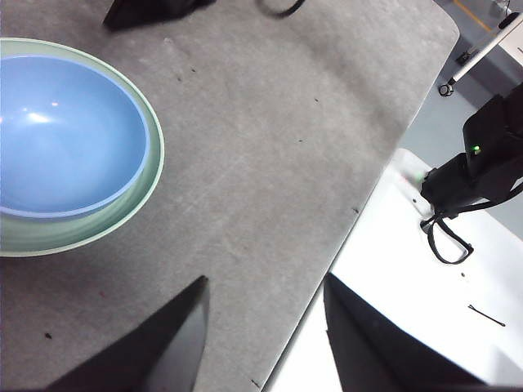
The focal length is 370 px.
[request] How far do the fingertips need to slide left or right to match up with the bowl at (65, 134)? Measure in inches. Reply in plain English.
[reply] The lateral shift required before the jaws line up with the bowl at (65, 134) is 6.8 in to the left.
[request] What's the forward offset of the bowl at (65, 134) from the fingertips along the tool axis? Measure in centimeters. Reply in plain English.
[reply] Looking down the gripper's axis, the fingertips are behind the bowl at (65, 134) by 21.0 cm.
